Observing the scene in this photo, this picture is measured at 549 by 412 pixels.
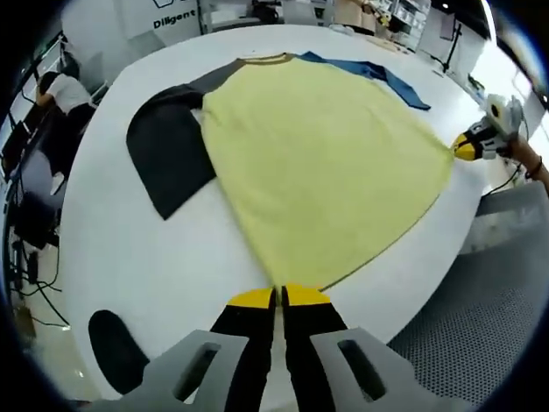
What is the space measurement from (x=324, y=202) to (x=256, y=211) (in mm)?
59

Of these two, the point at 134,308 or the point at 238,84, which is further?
the point at 238,84

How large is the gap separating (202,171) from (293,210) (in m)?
0.100

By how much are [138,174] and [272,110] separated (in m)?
0.188

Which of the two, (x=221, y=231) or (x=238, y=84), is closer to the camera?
(x=221, y=231)

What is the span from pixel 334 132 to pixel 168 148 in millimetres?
202

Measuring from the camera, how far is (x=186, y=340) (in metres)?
0.052

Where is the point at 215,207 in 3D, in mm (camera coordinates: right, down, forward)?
(-53, 1, 161)

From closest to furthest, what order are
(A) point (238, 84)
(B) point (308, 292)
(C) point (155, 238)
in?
(B) point (308, 292)
(C) point (155, 238)
(A) point (238, 84)

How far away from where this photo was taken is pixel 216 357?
46mm

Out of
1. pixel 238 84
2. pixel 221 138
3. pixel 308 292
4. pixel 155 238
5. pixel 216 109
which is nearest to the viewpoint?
pixel 308 292

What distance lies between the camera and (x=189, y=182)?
0.171m

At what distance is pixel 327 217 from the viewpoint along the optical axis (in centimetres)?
15.1

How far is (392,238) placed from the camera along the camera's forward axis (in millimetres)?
147

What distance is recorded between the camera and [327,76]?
281 mm

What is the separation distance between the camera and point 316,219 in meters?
0.151

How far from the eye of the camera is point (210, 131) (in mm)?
200

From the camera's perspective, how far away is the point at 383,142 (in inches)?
8.00

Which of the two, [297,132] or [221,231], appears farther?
[297,132]

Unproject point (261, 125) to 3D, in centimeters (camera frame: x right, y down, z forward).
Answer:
(-1.6, -9.4, 20.4)

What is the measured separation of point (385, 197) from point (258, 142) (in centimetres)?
14.5

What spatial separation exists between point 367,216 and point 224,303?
0.141 m

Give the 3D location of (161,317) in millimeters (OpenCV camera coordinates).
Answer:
(-96, 94, 114)
